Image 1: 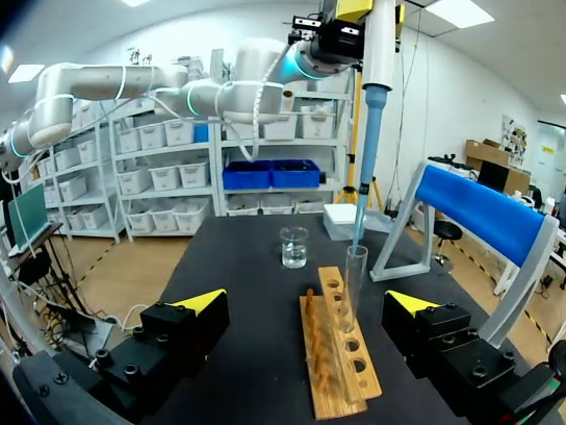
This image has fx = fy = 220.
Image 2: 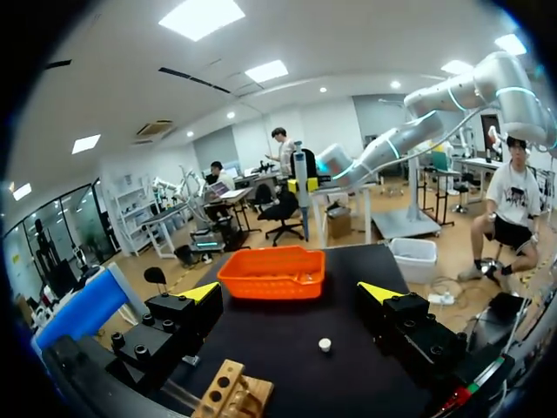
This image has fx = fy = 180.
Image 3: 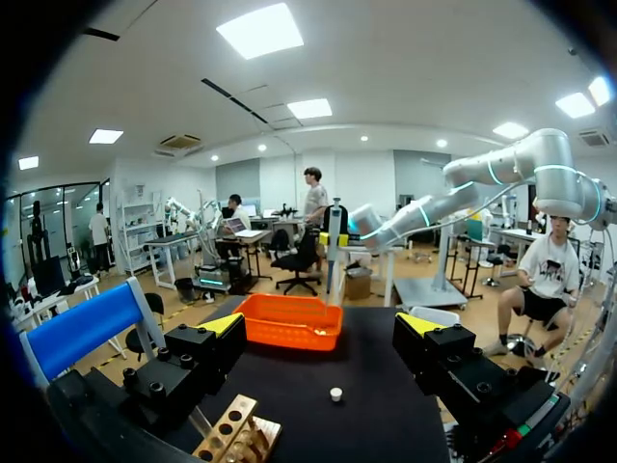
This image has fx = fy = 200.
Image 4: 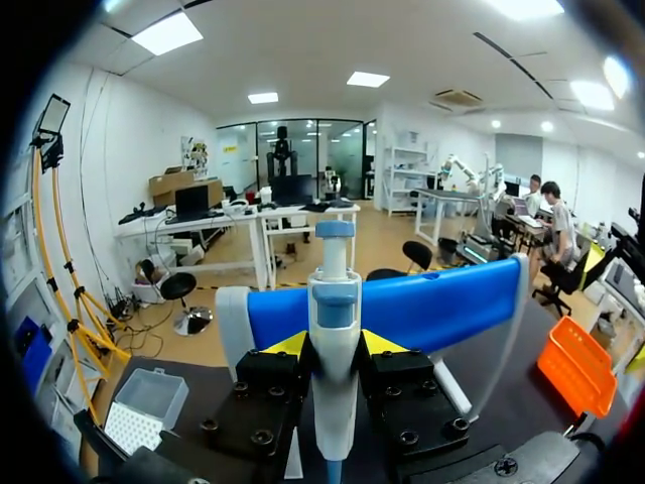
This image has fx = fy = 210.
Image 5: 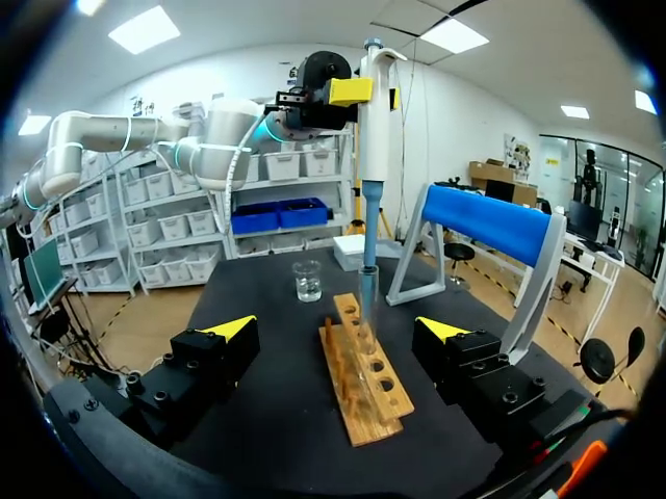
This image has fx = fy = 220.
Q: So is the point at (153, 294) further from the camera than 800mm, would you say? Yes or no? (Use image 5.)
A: yes
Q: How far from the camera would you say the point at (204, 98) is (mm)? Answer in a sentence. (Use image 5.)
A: Looking through the camera, the point at (204, 98) is about 1678mm away.
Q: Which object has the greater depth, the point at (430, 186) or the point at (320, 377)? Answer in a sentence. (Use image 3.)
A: Seen from the camera, of the point at (430, 186) and the point at (320, 377) the further one is the point at (430, 186).
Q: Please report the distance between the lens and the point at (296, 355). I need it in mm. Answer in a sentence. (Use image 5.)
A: The camera sees the point at (296, 355) at a depth of 351mm.
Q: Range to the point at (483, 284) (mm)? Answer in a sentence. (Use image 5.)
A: Relative to the camera, the point at (483, 284) sits at a depth of 1824mm.
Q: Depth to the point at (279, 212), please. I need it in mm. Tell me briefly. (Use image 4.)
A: The point at (279, 212) sits 1560mm from the camera.
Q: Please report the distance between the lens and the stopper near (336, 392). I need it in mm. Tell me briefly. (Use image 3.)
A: The depth of the stopper near (336, 392) is 317mm.
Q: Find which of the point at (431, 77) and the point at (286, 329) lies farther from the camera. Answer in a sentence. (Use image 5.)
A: Checking the point at (431, 77) against the point at (286, 329), the farther from the camera turns out to be the point at (431, 77).
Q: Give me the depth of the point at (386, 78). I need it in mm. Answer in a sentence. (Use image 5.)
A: The z-distance from the camera to the point at (386, 78) is 148mm.
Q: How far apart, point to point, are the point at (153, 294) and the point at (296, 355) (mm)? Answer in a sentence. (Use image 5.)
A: Between the point at (153, 294) and the point at (296, 355), the distance is 2374mm.
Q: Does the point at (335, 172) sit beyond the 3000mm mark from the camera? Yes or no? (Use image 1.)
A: no
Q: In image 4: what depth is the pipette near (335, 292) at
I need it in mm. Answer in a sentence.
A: The estimated depth of the pipette near (335, 292) from the camera is 88mm.
